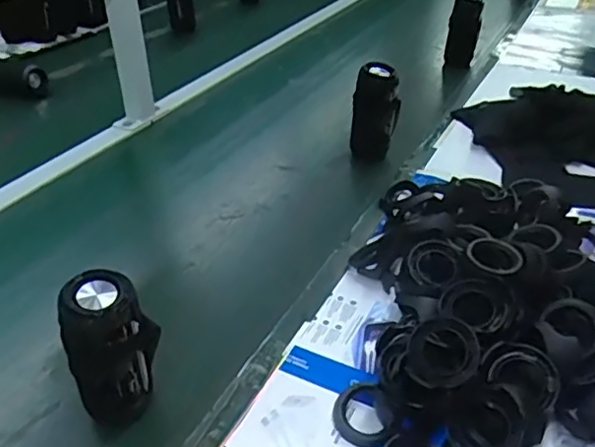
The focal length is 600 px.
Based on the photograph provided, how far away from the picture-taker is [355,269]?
0.732 meters

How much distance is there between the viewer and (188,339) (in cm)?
76.1

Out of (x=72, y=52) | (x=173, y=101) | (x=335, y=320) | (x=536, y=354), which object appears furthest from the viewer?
(x=72, y=52)

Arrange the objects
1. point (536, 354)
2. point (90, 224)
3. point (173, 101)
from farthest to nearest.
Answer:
1. point (173, 101)
2. point (90, 224)
3. point (536, 354)

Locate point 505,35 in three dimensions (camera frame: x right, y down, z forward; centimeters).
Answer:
(54.5, -49.0, 158.0)

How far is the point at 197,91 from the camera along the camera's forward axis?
120.0 cm

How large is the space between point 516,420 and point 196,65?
1.360m

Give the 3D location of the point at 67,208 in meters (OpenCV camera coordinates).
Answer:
(-0.397, -0.026, 1.041)

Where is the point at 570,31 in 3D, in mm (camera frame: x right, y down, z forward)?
(703, -492, 1553)

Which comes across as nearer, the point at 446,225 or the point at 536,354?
the point at 536,354

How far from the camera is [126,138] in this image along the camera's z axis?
1.159m

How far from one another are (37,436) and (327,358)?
28.7 centimetres

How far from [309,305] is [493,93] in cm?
94.8

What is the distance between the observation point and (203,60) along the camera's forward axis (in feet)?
5.381

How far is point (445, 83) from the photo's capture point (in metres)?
1.335

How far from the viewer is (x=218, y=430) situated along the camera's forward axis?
21.92 inches

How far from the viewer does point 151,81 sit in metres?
1.152

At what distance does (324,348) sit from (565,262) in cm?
26.8

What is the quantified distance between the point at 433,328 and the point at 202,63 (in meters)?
1.276

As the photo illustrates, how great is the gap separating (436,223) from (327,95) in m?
0.579

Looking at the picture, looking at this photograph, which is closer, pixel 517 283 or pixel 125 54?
pixel 517 283

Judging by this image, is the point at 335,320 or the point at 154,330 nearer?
the point at 154,330

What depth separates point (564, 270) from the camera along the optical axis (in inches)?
24.70
